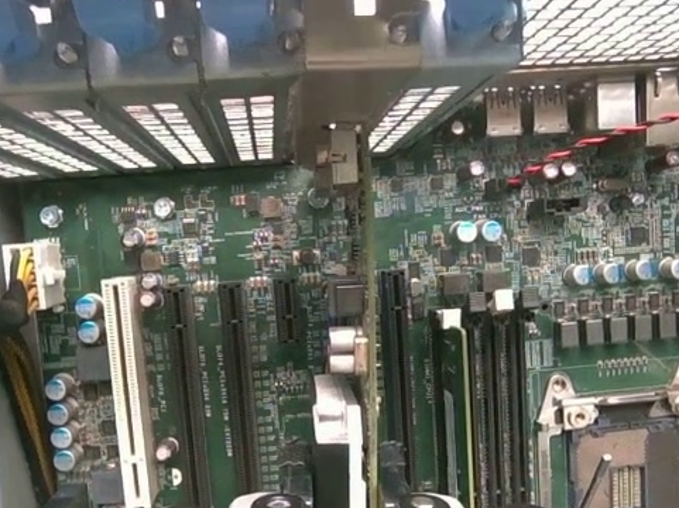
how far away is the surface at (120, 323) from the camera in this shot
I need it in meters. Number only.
0.197
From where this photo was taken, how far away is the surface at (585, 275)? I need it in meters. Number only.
0.221
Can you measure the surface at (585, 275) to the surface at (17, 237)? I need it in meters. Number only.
0.221
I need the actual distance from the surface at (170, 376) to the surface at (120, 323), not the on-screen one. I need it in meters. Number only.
0.029
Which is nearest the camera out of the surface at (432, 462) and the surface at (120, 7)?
surface at (120, 7)
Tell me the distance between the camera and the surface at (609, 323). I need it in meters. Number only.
0.226
